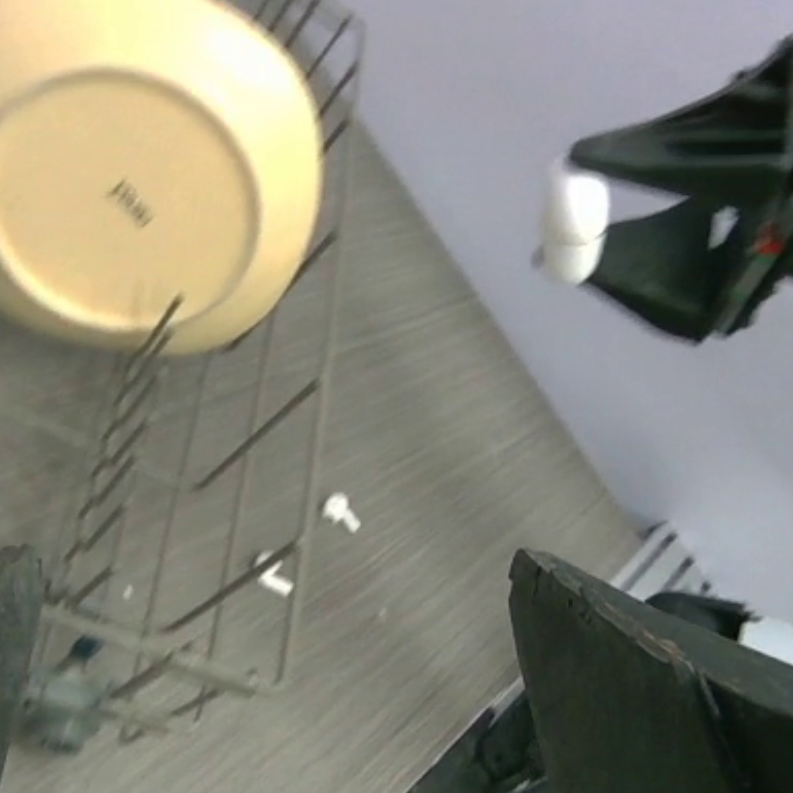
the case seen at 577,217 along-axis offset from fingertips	7.9in
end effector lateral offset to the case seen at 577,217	right by 4.7in
